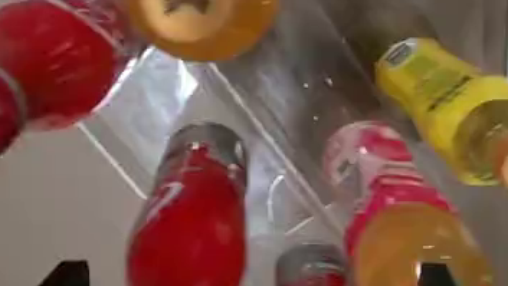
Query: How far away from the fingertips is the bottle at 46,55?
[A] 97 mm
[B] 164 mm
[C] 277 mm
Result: [A]
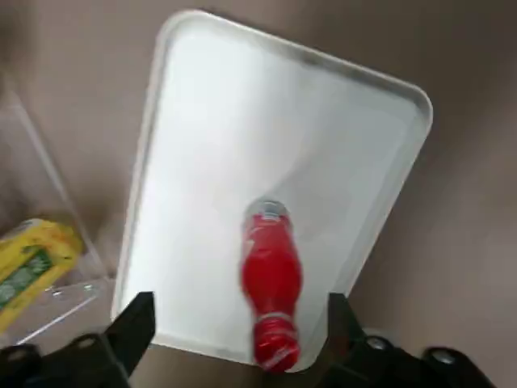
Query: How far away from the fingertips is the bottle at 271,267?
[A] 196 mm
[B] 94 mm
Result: [B]
